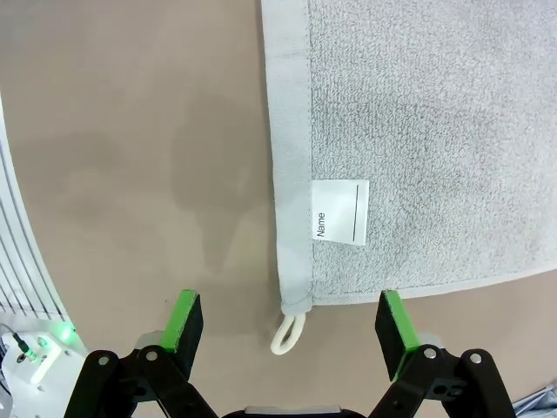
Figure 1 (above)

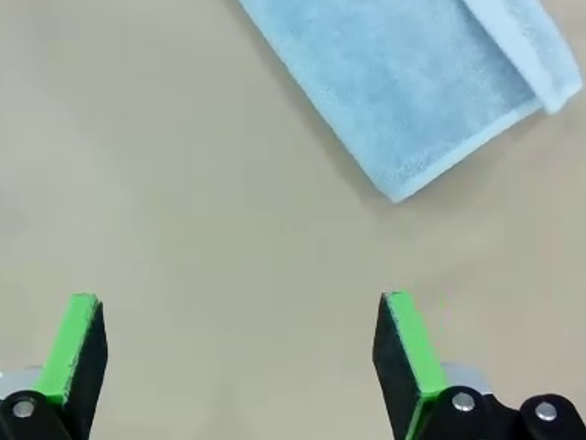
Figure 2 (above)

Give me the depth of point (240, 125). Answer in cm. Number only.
33.4

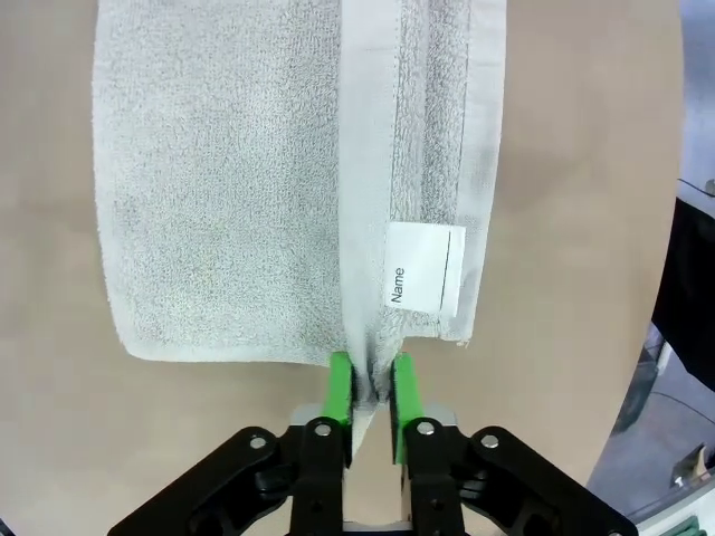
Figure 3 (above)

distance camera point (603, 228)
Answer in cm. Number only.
18.8

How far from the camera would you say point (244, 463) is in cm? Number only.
8.8

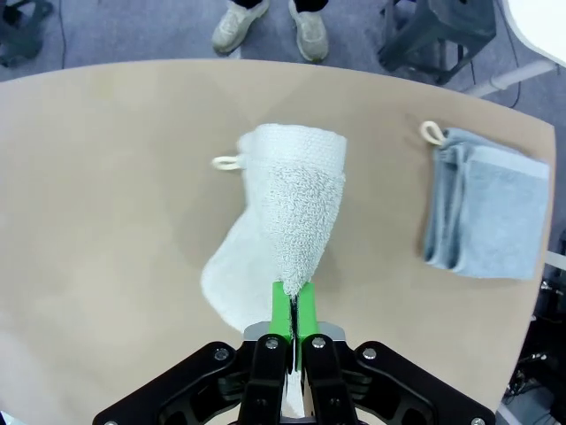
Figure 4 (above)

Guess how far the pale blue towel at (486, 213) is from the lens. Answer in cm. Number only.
31.7

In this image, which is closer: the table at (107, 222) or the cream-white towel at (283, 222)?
cream-white towel

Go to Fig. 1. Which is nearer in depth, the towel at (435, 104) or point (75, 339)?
towel at (435, 104)

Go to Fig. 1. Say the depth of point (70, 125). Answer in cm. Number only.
12.7

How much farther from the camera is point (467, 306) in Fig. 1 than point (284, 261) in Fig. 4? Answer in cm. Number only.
4.4

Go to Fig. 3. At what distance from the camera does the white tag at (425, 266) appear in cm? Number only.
15.9

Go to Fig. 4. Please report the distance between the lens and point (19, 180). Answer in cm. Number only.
32.4

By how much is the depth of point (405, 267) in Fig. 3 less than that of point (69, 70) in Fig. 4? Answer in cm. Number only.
15.4

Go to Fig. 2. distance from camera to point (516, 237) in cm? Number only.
33.4

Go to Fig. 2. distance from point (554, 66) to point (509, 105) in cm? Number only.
3.7

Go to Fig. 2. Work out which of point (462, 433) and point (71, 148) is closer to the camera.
point (462, 433)

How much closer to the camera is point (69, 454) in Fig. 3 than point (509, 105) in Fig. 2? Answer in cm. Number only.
10.6

